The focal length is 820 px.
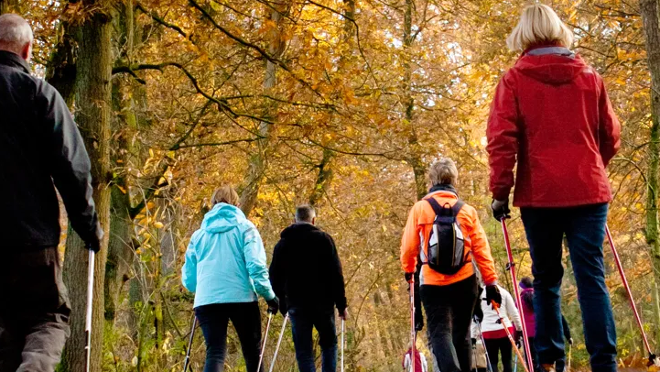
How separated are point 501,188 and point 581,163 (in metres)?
0.47

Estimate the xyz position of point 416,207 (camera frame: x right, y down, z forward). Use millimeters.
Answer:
(741, 184, 6929)

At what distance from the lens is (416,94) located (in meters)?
18.0

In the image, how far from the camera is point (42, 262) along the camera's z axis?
4125 millimetres

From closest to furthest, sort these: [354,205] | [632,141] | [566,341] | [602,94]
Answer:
[602,94] < [566,341] < [632,141] < [354,205]

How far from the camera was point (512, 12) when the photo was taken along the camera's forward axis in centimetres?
1463

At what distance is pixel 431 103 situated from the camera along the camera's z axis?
1846 cm

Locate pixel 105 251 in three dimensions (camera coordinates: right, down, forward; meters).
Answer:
(-2.12, 0.62, 7.75)

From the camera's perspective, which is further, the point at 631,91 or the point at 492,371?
the point at 631,91

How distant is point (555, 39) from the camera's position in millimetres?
4818

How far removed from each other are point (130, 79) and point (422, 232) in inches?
229

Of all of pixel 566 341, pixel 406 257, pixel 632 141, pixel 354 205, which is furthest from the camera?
pixel 354 205

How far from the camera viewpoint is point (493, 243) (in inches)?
896

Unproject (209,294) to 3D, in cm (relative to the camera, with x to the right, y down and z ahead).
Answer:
(-110, 99, 745)

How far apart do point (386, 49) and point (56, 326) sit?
8915mm

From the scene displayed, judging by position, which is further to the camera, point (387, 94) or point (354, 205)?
point (354, 205)

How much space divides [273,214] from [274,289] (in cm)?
1102

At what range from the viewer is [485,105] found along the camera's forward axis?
18.6 meters

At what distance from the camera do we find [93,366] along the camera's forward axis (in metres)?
7.60

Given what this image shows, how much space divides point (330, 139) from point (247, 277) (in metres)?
3.25

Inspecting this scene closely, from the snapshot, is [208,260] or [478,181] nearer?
[208,260]

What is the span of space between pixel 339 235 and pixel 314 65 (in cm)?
1257

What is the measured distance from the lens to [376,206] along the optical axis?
67.9 feet
